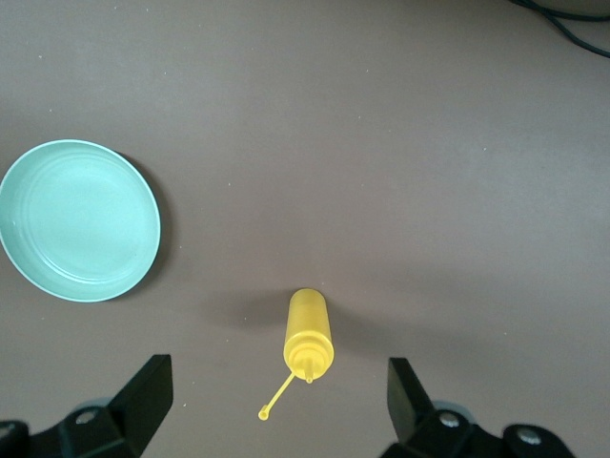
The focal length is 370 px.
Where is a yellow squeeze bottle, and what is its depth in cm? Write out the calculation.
Position in the image: (308, 345)
Edge pixels: (283, 353), (329, 366)
Apparent span = √((329 − 283)² + (366 − 353)²) = 48 px
Physical span ≈ 4.5 cm
Depth = focal length × physical span / apparent span = 370 × 4.5 / 48 = 34.7 cm
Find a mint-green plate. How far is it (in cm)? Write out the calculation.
Position in the image: (81, 224)
Edge pixels: (80, 140), (80, 301)
Apparent span = 301 − 140 = 161 px
Physical span ≈ 19.9 cm
Depth = focal length × physical span / apparent span = 370 × 19.9 / 161 = 45.7 cm
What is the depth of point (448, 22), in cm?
42.7
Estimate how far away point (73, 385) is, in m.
0.509
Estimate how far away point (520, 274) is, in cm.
47.7
